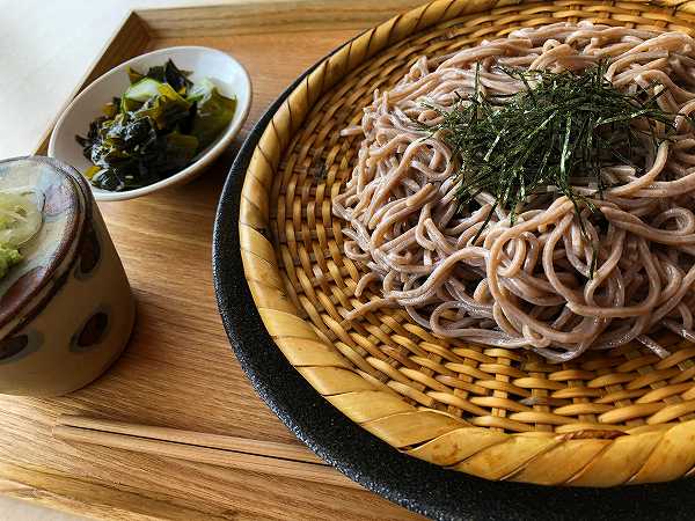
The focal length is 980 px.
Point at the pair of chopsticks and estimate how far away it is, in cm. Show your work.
Location: (202, 448)
Edge pixels: (56, 425), (359, 488)
Size in the image = √((359 − 56)² + (488 − 425)²) = 309 px
Real size ≈ 11.9 cm
Depth = focal length × real size / size in the image = 980 × 11.9 / 309 = 37.7 cm
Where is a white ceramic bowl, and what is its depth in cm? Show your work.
Location: (118, 83)
Edge pixels: (49, 148), (248, 76)
Size in the image = √((248 − 49)² + (148 − 76)²) = 212 px
Real size ≈ 10.7 cm
Depth = focal length × real size / size in the image = 980 × 10.7 / 212 = 49.5 cm
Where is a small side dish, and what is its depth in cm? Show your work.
Location: (154, 127)
Edge pixels: (85, 173), (217, 88)
Size in the image = √((217 − 85)² + (173 − 88)²) = 157 px
Real size ≈ 7.4 cm
Depth = focal length × real size / size in the image = 980 × 7.4 / 157 = 46.2 cm
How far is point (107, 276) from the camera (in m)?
0.395
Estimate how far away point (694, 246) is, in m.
0.352
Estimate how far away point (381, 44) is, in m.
0.455
